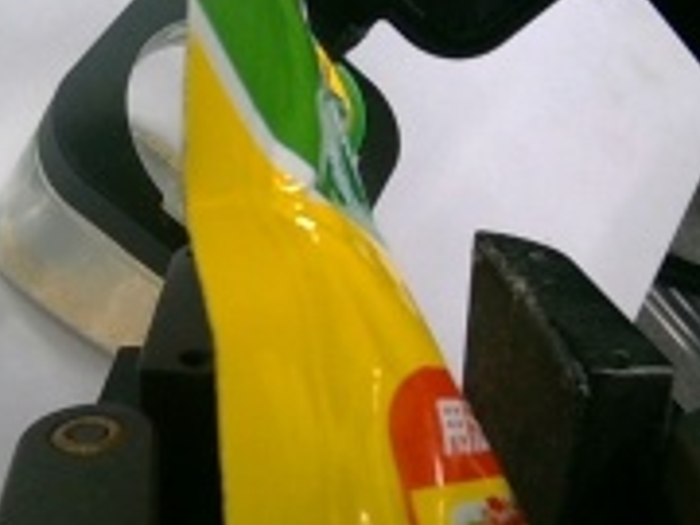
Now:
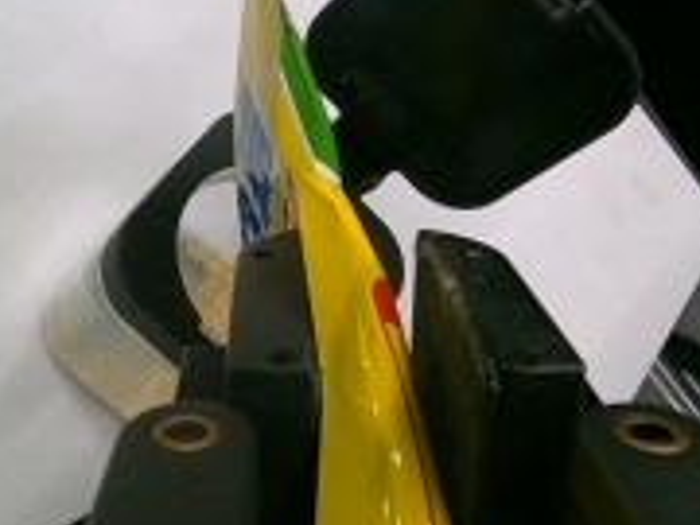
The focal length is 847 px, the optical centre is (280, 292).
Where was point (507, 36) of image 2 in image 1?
out of view
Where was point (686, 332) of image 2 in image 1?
[675, 247]
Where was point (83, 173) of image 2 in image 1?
[19, 64]
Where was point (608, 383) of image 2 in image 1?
[618, 277]
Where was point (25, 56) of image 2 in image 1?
out of view
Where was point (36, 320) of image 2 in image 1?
out of view
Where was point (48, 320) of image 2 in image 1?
out of view
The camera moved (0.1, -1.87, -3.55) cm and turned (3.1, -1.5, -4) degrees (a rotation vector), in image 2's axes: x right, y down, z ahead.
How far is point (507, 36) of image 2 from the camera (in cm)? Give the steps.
Match in image 1: out of view, so can't triangulate
Estimated depth ≈ 21.2 cm
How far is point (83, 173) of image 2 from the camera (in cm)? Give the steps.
Match in image 1: (19, 64)
Lens distortion: small
Corrected for the turn = (19, 64) rotated by (-3.1, 1.5, 4) degrees = (61, 98)
Parallax in y = 98 - 173 = -75 px
Pixels from centre = 98 - 292 = -194 px
Depth = (focal length * move down - pixels from centre * move ahead) / parallax = (847 * (-1.87) - (-194) * (-3.55)) / (-75) = (-1583.89 - 688.7) / (-75) = -2272.59 / (-75) = 30.3 cm
